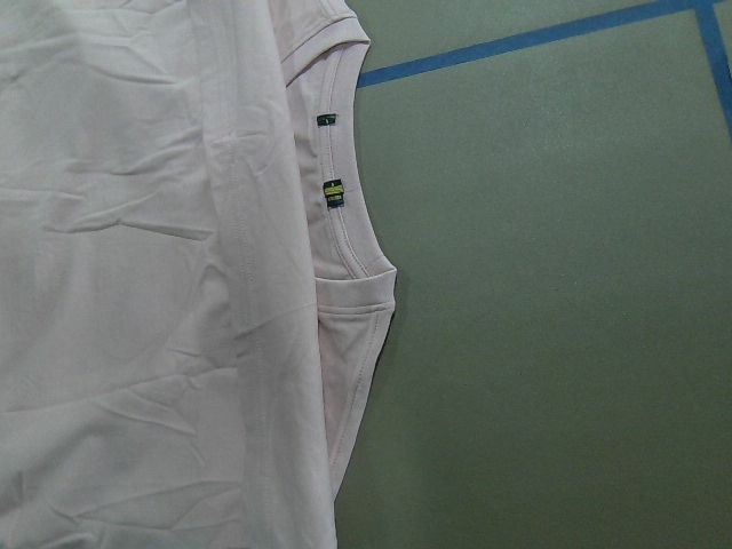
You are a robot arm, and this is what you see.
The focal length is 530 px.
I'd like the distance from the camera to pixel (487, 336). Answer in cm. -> Pixel (487, 336) sits about 29.4 centimetres away.
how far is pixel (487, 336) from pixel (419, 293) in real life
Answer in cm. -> 4.6 centimetres
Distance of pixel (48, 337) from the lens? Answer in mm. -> Roughly 355 millimetres from the viewpoint.
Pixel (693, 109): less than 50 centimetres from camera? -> Yep
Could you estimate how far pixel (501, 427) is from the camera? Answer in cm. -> The depth is 28.4 centimetres.
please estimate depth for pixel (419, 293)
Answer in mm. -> The camera is 308 millimetres from pixel (419, 293).
